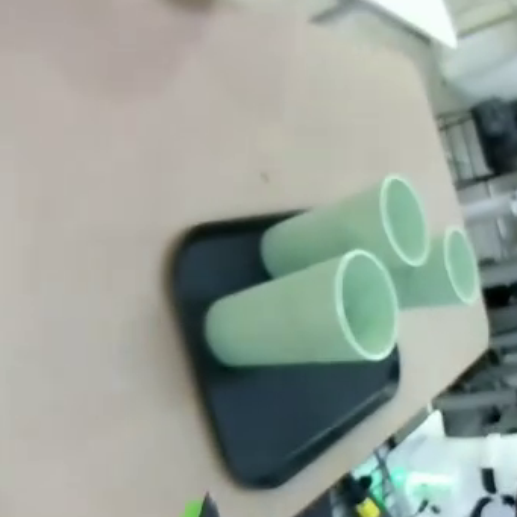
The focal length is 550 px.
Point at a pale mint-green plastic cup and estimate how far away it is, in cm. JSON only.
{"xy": [328, 313], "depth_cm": 40.8}
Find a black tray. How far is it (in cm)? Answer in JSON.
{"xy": [278, 416], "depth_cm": 56.1}
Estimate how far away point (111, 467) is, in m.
0.396
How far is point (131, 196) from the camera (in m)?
0.457
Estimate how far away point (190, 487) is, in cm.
45.4
